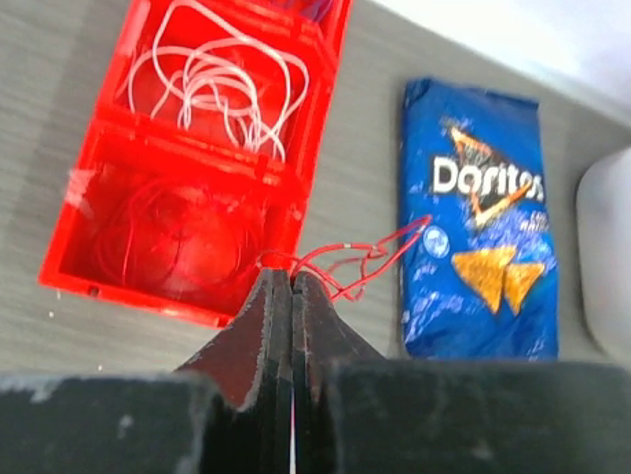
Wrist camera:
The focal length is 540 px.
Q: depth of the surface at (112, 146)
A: 15.1 in
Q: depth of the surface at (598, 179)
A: 22.7 in
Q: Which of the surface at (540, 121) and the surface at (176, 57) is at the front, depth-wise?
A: the surface at (176, 57)
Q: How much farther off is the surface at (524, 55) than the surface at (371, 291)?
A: 4.4 in
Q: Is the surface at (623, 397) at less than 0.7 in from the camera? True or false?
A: false
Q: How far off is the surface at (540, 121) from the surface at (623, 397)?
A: 25.1 in
